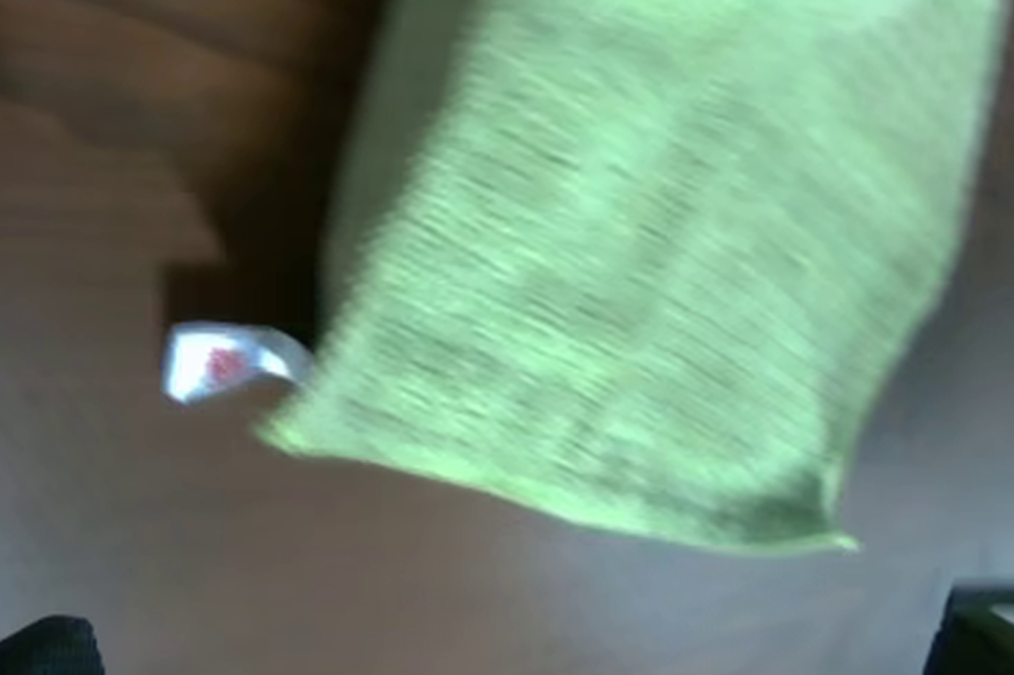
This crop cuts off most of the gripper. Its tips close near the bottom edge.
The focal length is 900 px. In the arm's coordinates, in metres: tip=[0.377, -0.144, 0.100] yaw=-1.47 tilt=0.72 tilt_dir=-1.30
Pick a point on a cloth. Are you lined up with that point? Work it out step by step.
Cloth: pixel (651, 202)
Where the gripper would land if lowered vertically: (127, 364)
Gap right in the picture ~ 0.147 m
Gap up in the picture ~ 0.015 m
Picture right, in the arm's axes = (cos(yaw), sin(yaw)) = (cos(-1.47), sin(-1.47)) = (0.101, -0.995)
Picture up, in the arm's axes = (-sin(yaw), cos(yaw)) = (0.995, 0.101)
Move = gap right * picture right + gap up * picture up = 0.147 * (0.101, -0.995) + 0.015 * (0.995, 0.101) = (0.030, -0.145) m
Goal = tip + move = (0.377, -0.144) + (0.030, -0.145) = (0.407, -0.289) m
Length of the move = sqrt(0.030**2 + (-0.145)**2) = 0.148 m
Lined up (within 0.02 m)? 0.148 >= 0.02, so no
